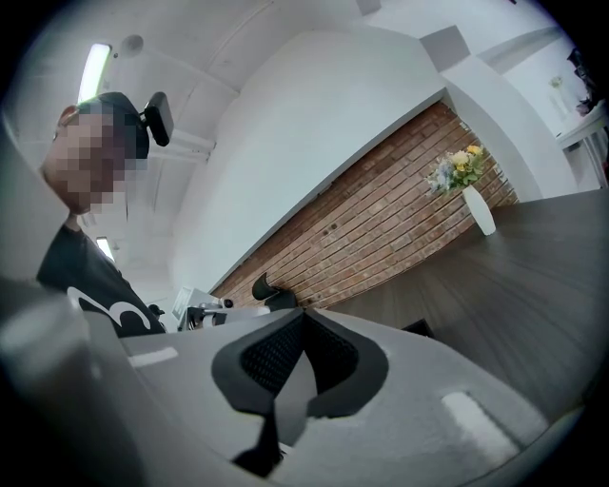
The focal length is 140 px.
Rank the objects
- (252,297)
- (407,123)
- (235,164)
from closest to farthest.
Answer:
(407,123), (235,164), (252,297)

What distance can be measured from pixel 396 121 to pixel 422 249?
25.76 inches

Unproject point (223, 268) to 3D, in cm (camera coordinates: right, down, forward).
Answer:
(-82.8, 27.4, 132.0)

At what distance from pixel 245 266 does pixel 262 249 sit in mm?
310

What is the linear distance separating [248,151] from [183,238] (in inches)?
74.71

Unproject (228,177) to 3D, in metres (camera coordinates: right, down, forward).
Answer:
(-0.693, -0.581, 1.150)

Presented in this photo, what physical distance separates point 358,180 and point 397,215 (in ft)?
0.946

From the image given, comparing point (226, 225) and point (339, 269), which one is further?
point (226, 225)

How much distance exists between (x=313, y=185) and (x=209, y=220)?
1.234m

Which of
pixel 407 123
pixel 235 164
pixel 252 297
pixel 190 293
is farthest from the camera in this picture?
pixel 252 297

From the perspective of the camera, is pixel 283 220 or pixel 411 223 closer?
pixel 411 223

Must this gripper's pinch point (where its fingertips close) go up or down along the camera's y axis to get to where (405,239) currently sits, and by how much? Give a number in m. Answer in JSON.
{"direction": "up", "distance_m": 0.065}

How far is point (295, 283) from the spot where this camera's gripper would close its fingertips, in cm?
97.5

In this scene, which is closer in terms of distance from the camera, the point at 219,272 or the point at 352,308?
the point at 352,308

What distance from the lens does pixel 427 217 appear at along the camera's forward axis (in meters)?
0.590

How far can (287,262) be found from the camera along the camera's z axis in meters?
1.057

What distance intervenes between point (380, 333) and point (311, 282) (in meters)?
0.932

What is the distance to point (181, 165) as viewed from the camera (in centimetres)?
141.2

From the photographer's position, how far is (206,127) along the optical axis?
1225 mm

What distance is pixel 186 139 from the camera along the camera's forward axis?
3.309 feet

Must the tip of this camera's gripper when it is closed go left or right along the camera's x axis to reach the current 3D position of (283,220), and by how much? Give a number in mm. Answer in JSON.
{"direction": "left", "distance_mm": 137}

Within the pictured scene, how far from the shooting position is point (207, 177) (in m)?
1.359

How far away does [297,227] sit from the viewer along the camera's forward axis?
3.234 feet

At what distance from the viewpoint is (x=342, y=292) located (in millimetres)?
866

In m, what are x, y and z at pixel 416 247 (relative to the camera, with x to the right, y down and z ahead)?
(0.568, 0.032, 0.632)

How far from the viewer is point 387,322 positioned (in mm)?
384

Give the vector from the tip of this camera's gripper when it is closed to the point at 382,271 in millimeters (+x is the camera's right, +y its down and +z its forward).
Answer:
(431, 114, 627)
